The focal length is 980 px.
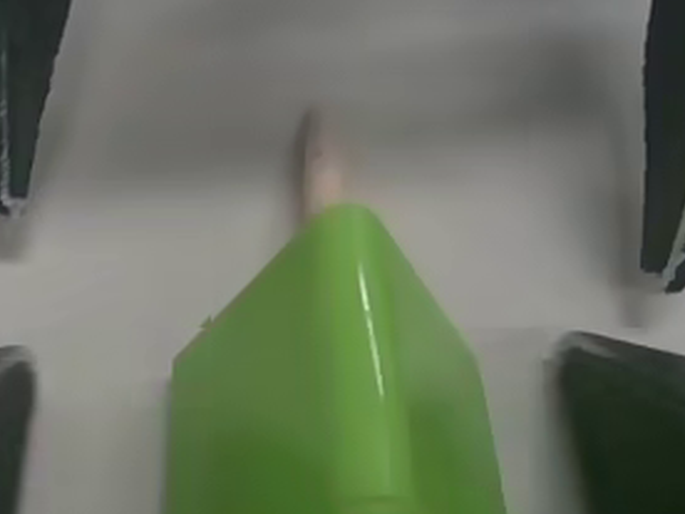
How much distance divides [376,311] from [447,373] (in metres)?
0.01

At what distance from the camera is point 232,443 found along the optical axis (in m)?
0.09

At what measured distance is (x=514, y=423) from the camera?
0.342 ft

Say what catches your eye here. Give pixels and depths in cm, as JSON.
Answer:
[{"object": "light green block", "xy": [336, 435], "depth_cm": 7.6}]

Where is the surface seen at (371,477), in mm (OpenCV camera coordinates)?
(2, 16, 73)

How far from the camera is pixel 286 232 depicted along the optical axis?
0.12m

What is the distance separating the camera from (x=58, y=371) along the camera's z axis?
102 millimetres

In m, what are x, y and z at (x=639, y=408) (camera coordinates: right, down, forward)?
(0.026, 0.013, 0.089)

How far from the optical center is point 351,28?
5.39 inches

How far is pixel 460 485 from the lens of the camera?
3.32 inches

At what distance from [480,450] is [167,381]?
0.109 ft

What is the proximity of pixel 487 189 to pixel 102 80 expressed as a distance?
0.169 ft

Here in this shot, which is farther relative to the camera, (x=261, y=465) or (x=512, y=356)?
(x=512, y=356)

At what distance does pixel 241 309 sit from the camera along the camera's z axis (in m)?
0.09

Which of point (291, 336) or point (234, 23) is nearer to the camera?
point (291, 336)

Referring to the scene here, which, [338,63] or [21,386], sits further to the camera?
[338,63]

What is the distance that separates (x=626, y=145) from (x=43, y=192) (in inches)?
2.87

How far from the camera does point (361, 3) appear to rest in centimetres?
14.0
